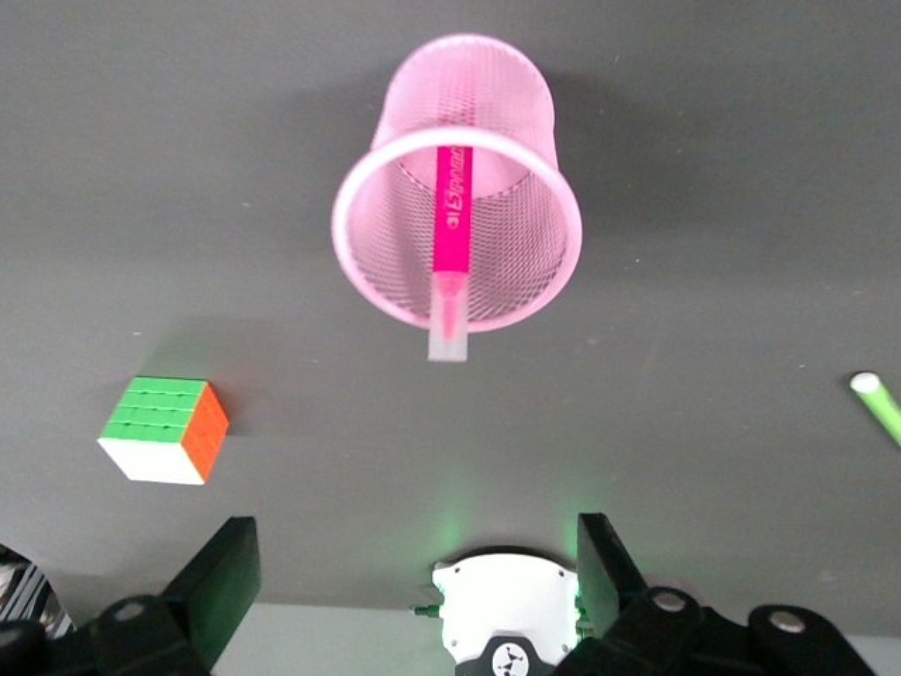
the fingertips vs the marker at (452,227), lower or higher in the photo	Lower.
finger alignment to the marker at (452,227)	Right 1 cm and up 10 cm.
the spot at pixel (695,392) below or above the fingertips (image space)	Above.
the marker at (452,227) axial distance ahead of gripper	6 cm.
